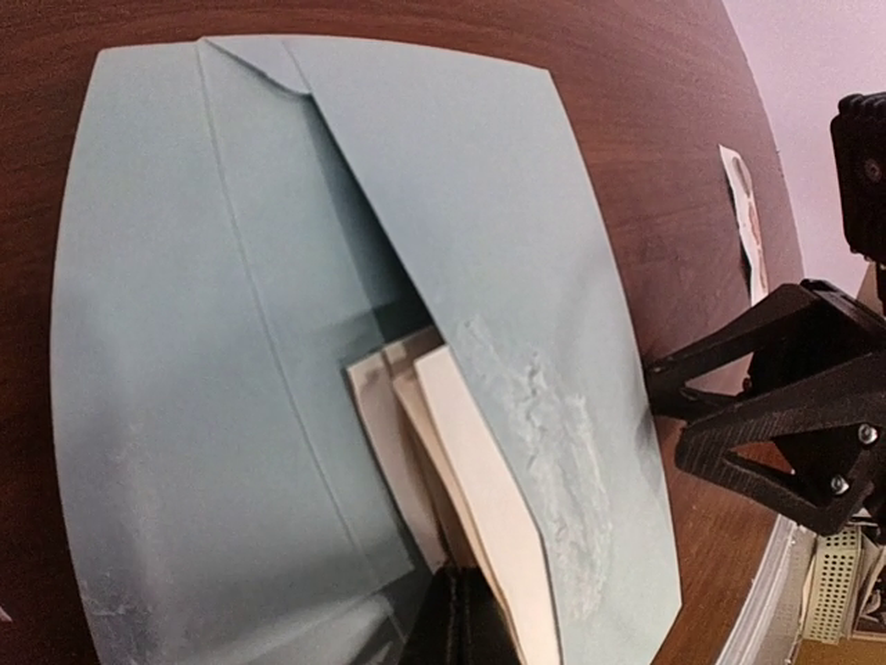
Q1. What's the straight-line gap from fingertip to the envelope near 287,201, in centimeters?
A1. It's 8.6 cm.

